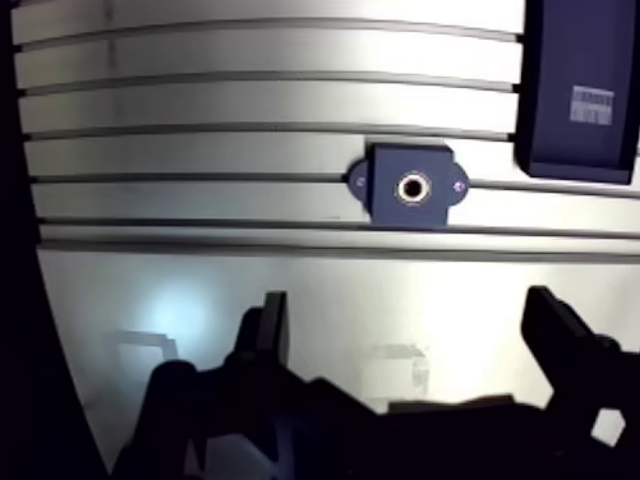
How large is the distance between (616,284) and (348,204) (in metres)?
0.333

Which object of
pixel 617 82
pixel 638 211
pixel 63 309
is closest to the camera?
pixel 617 82

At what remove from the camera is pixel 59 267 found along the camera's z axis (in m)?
0.512

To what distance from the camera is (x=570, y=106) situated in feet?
1.410

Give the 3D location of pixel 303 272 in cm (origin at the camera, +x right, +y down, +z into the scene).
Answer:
(-1.7, 3.4, 50.6)

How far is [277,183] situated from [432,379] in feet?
0.974

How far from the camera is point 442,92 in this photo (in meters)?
0.438

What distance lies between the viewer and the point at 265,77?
444 mm

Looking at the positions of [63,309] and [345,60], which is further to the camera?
[63,309]

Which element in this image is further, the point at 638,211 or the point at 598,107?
the point at 638,211

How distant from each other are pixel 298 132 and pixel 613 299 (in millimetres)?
414

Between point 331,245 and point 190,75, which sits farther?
point 331,245

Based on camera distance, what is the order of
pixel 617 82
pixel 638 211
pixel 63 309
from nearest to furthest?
pixel 617 82
pixel 638 211
pixel 63 309

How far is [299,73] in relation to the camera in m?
0.443

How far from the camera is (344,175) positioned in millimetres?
483

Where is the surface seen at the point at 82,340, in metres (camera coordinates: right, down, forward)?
(-0.296, 0.124, 0.551)

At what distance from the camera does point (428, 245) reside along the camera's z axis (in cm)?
50.4

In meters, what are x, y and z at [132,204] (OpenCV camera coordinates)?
(-0.199, -0.037, 0.492)

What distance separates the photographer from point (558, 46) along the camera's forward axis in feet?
1.333

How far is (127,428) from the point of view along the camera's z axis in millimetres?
613

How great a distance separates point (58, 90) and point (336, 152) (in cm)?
30.3

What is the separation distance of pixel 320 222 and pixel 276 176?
6.5cm

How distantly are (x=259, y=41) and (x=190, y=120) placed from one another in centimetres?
10.2
